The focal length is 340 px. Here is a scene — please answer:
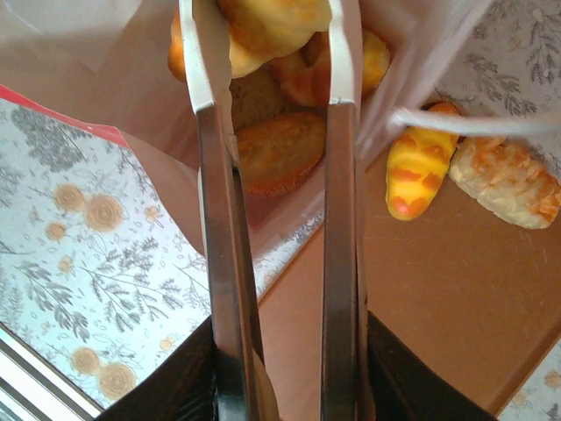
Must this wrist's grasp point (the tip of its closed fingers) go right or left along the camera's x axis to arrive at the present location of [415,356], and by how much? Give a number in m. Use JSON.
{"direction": "right", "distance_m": 0.024}

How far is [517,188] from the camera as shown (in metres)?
0.318

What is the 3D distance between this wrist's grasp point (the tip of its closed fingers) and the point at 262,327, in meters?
0.278

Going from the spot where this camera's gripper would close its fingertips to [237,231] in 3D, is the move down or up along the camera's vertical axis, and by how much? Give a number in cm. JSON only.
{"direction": "up", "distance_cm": 2.8}

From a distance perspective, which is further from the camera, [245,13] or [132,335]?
[132,335]

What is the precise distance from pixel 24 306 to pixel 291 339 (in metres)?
0.288

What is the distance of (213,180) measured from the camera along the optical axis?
0.288 ft

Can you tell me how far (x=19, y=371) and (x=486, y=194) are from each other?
514mm

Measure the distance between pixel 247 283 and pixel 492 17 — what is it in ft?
1.433

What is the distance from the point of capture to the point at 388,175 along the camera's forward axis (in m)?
0.343

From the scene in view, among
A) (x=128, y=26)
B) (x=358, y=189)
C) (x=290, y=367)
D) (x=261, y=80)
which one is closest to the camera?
(x=358, y=189)

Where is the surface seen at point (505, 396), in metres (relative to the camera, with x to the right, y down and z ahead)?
(0.237, 0.194, 0.358)

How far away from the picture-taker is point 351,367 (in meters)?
0.075

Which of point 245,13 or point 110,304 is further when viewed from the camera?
point 110,304

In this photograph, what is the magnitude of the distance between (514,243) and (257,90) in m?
0.312

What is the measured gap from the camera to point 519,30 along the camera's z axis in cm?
36.9

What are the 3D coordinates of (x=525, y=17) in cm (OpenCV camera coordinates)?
(26.6, -21.4, 36.9)

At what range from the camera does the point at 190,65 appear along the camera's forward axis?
0.100 m

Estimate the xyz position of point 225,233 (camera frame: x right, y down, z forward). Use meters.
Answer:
(-0.014, 0.005, 0.084)

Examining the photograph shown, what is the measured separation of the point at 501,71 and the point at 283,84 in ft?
0.827

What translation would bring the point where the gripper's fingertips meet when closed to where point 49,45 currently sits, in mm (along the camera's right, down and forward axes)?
(-88, -95, 29)

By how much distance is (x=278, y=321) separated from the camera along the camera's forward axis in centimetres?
35.9

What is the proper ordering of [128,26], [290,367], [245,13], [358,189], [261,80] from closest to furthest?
[358,189] < [245,13] < [128,26] < [261,80] < [290,367]

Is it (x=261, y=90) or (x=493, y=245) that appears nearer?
(x=261, y=90)

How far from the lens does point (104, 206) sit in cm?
36.3

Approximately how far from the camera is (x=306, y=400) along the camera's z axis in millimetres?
358

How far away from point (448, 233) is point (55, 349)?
0.437m
